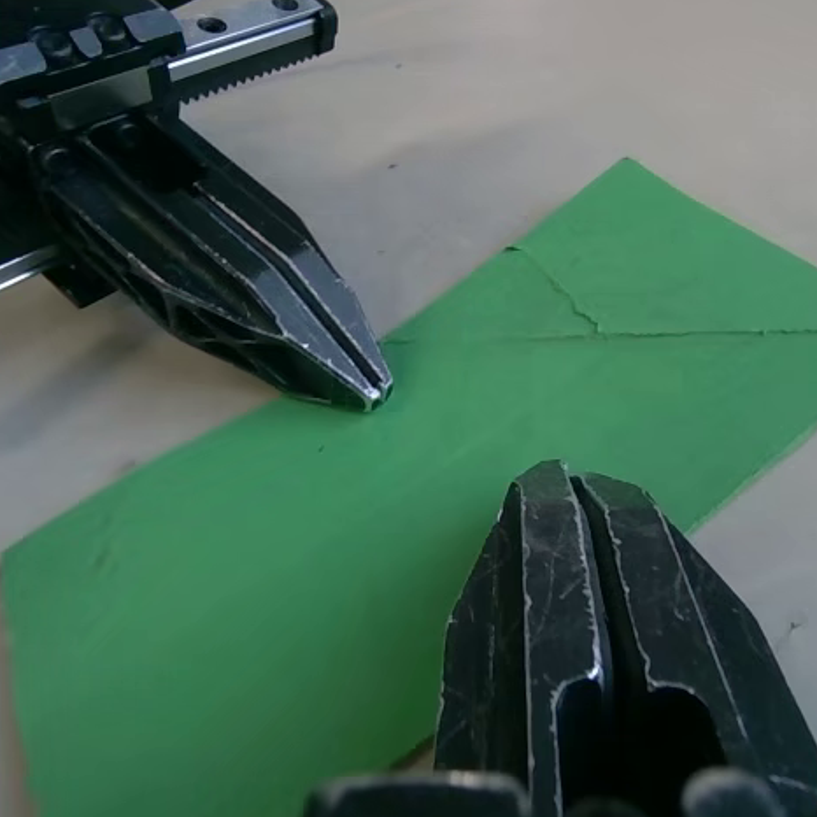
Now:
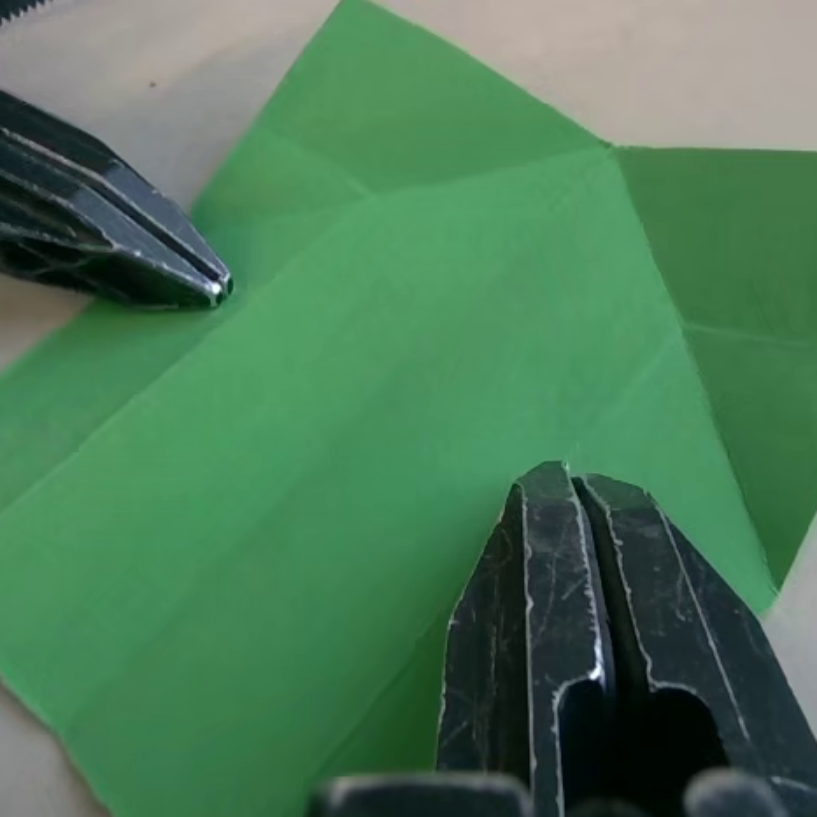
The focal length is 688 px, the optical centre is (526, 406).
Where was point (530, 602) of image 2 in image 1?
on the gripper
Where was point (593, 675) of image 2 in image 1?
on the gripper
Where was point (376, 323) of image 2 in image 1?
hidden
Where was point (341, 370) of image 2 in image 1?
hidden
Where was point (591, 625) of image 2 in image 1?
on the gripper
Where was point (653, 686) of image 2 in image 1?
on the gripper
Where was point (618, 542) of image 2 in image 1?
on the gripper
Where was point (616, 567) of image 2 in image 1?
on the gripper
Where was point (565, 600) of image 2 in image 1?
on the gripper
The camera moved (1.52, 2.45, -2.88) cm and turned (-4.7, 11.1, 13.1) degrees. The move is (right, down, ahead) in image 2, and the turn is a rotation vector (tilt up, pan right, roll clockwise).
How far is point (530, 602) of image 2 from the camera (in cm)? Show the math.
Match in image 1: it moves with the camera, so can't triangulate
Estimated depth ≈ 6.4 cm
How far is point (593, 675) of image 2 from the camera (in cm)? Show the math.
Match in image 1: it moves with the camera, so can't triangulate
Estimated depth ≈ 5.8 cm
